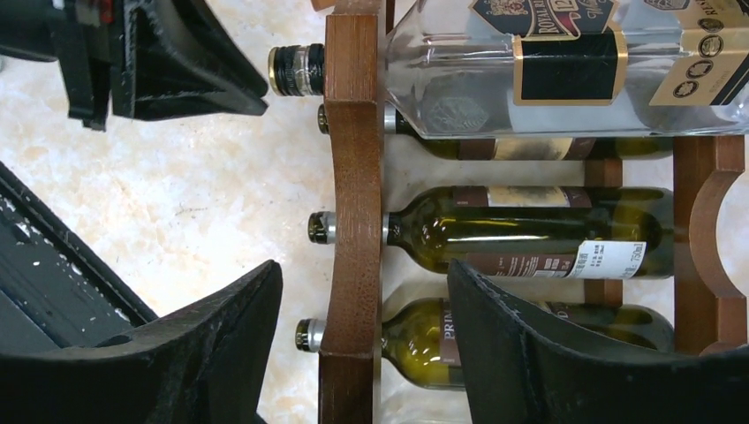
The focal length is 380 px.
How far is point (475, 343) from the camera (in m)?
0.109
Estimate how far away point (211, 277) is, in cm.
36.7
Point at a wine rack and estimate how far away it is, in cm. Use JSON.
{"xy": [708, 156], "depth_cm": 21.7}
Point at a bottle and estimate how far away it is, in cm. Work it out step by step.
Pixel: (524, 231)
Edges: (527, 276), (528, 187)
Apparent span = √((528 − 527)² + (276 − 187)²) = 89 px
Real span ≈ 6.9 cm
Depth = focal length × real span / apparent span = 380 × 6.9 / 89 = 29.5 cm
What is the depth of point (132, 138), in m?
0.374
